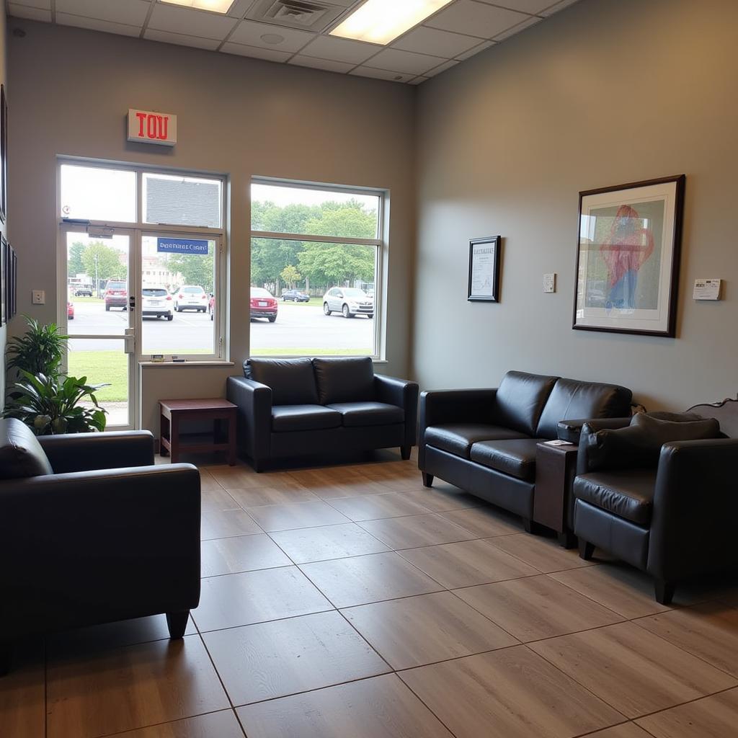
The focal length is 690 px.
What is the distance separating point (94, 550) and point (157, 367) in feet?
11.9

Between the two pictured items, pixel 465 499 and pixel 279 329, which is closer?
pixel 465 499

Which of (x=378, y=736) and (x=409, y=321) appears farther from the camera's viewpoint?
(x=409, y=321)

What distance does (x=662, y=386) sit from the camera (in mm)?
4141

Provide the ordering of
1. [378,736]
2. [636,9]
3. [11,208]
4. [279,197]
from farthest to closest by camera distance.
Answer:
[279,197]
[11,208]
[636,9]
[378,736]

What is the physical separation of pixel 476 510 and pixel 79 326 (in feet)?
11.6

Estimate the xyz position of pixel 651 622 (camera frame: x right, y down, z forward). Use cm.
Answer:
(119, 107, 292)

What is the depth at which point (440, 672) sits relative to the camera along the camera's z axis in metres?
2.48

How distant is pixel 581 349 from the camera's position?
475cm

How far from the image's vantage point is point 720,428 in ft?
11.8

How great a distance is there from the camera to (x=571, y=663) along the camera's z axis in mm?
2561

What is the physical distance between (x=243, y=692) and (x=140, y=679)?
37 cm

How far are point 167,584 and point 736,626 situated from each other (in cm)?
232

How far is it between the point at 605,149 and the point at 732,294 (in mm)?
1386

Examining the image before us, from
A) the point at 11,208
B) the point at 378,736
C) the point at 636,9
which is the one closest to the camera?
the point at 378,736

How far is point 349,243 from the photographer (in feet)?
21.9

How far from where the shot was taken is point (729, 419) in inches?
141

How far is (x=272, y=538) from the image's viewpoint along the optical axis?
3.85 metres

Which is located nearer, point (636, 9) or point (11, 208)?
point (636, 9)

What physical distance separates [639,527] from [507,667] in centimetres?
104

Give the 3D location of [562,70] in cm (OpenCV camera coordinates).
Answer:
(136, -209, 486)

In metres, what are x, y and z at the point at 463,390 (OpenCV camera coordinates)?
(0.69, 0.16, 5.06)

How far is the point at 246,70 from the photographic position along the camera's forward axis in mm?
5949
